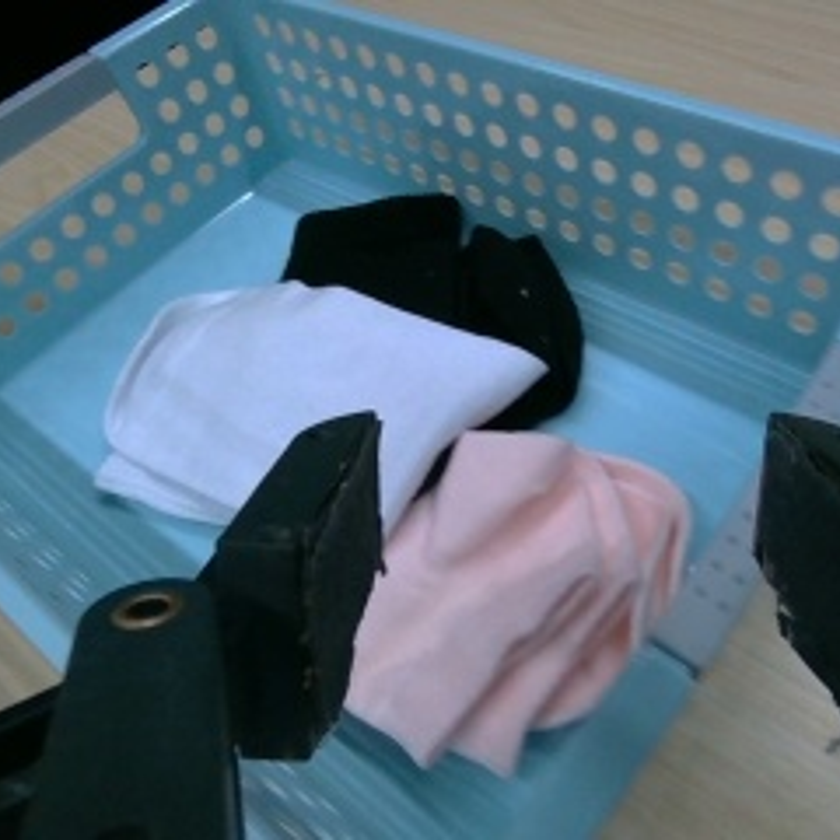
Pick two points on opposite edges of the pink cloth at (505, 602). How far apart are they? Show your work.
Physical size ≈ 9.8 cm
Edges: (403, 747), (608, 459)
Size in pixels = √((608 - 403)² + (747 - 459)²) = 354 px
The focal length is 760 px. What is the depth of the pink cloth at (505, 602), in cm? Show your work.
Depth = focal length × physical size / size in pixels = 760 × 9.8 / 354 = 21.0 cm
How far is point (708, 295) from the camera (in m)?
0.259
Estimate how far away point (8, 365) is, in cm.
30.1
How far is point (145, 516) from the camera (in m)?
0.259
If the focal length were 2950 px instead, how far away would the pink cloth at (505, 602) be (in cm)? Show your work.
Depth = focal length × physical size / size in pixels = 2950 × 9.8 / 354 = 81.7 cm
